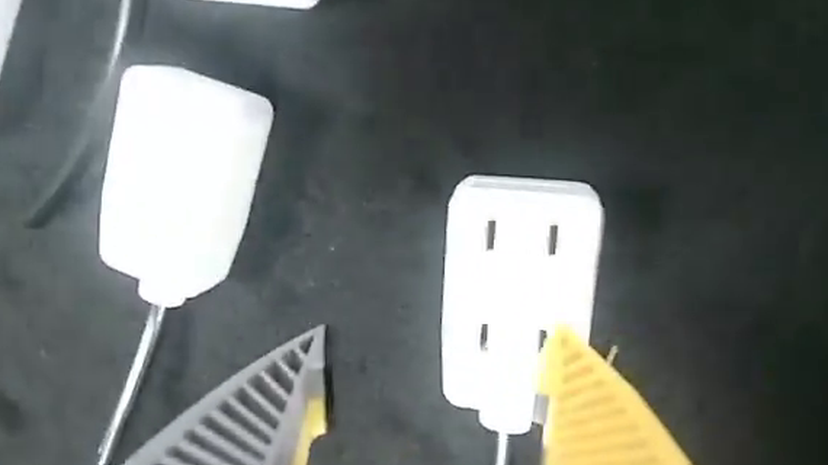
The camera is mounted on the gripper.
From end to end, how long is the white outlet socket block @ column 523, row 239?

55 mm

